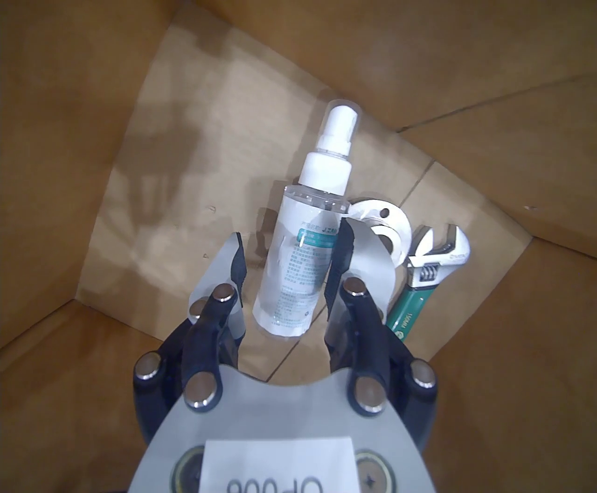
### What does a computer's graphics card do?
It processes and produces the images that are shown on the screen.

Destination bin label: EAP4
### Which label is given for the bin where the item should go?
The destination bin label is EAP4.

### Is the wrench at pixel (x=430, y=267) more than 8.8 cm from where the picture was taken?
Yes.

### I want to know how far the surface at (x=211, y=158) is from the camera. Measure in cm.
Depth: 14.0 cm.

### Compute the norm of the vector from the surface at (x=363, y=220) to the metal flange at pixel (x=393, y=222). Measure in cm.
About 2.0 cm.

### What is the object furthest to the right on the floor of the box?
It is an adjustable wrench.

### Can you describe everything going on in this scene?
A two-fingered gripper reaches down into a brown cardboard box, with its jaws on either side of a clear spray bottle with a white top. Next to the bottle are a round, pale ring-shaped part with a hole in it and an adjustable wrench with a green handle.

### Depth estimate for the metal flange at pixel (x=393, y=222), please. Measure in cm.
I'd estimate 14.4 cm.

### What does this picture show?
It shows a gripper over a few items in a cardboard box, including a spray bottle, a ring-shaped part and a wrench.

